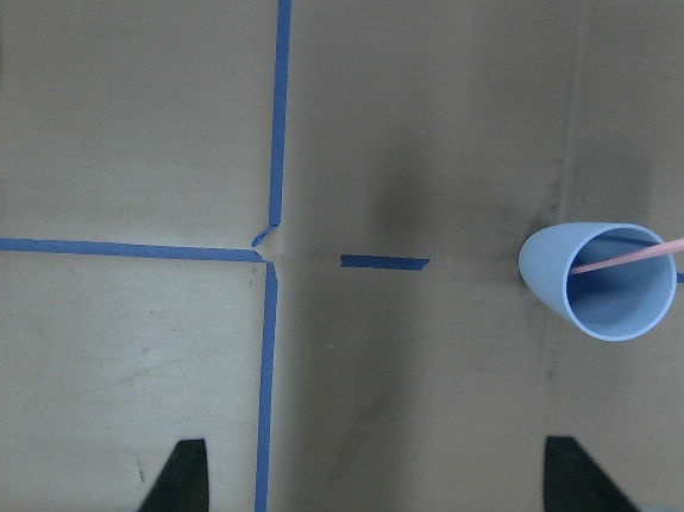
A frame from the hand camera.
left/right distance from the fingertips to the chopstick
Answer in a sentence.
=> The off-center distance of the chopstick from the gripper centerline is 19.1 cm to the right.
left/right distance from the fingertips to the cup
Answer in a sentence.
=> The off-center distance of the cup from the gripper centerline is 19.8 cm to the right.
Robot, how far forward along the tool axis is the chopstick from your fingertips? Answer in a sentence.
=> The forward offset of the chopstick from the gripper's fingertips along the gripper's pointing direction is 19.4 cm.
